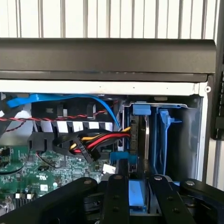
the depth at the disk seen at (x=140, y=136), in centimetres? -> 17.8 cm
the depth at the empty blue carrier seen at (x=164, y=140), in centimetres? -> 19.9 cm
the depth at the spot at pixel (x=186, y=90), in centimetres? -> 15.1 cm
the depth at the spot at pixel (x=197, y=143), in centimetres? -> 16.6 cm
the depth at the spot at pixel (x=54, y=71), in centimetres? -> 15.9 cm
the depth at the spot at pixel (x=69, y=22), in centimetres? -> 32.6 cm
